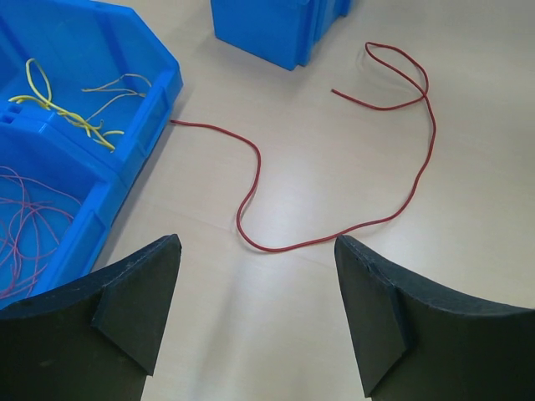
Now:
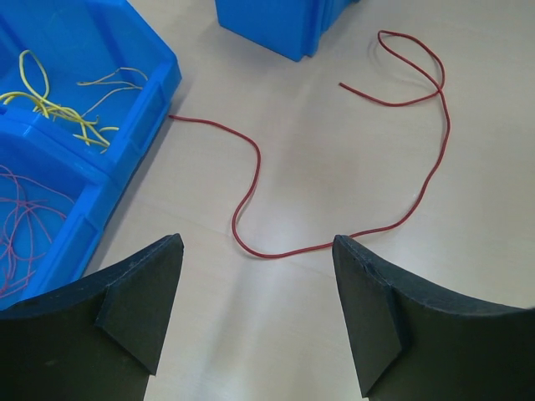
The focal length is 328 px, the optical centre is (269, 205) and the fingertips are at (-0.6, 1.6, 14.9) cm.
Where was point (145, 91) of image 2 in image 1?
[149, 96]
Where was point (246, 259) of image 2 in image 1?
[249, 253]
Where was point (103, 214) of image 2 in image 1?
[111, 211]
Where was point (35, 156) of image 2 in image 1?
[47, 154]
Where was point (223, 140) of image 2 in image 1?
[224, 143]
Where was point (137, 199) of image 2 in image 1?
[142, 198]
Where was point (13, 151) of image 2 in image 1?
[24, 150]
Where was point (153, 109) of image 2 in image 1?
[157, 113]
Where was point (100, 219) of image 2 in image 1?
[108, 216]
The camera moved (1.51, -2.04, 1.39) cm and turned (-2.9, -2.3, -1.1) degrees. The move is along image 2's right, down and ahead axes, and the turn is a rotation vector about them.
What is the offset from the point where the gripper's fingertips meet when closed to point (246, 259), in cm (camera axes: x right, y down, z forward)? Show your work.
In image 1: (249, 253)
Lens distortion: small
With the camera's turn undone = (249, 253) rotated by (2.9, 2.3, 1.1) degrees = (262, 236)
Disparity in y = 236 - 259 = -23 px
Pixels from centre = 236 - 205 = 31 px
Depth = (focal length * move down - pixels from centre * move ahead) / disparity = (328 * (-2.04) - 31 * 1.39) / (-23) = (-669.12 - 43.09) / (-23) = -712.21 / (-23) = 31.0 cm
Right of the camera = (x - centre x) * depth / focal length = (246 - 269) * 31.0 / 328 = -2.2 cm
Down from the camera = (y - centre y) * depth / focal length = (259 - 205) * 31.0 / 328 = 5.1 cm
From the fingertips = (right, down, depth) - fingertips = (-2.2, 5.1, 31.0) - (-0.6, 1.6, 14.9) = (-1.6, 3.5, 16.1) cm
Would closing now pinch that exact spot? no
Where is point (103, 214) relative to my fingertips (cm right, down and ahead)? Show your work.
In image 1: (111, 211)
Lens distortion: small
With the camera's turn undone = (111, 211) rotated by (2.9, 2.3, 1.1) degrees = (127, 192)
Disparity in x = 127 - 103 = 24 px
Pixels from centre = 127 - 269 = -142 px
Depth = (focal length * move right - pixels from centre * move ahead) / disparity = (328 * 1.51 - (-142) * 1.39) / 24 = (495.28 - (-197.38)) / 24 = 692.66 / 24 = 28.9 cm
Right of the camera ≈ -14.9 cm
Down from the camera ≈ 0.8 cm
From the fingertips = (right, down, depth) - fingertips = (-14.9, 0.8, 28.9) - (-0.6, 1.6, 14.9) = (-14.3, -0.8, 14.0) cm
Would closing now pinch that exact spot? no
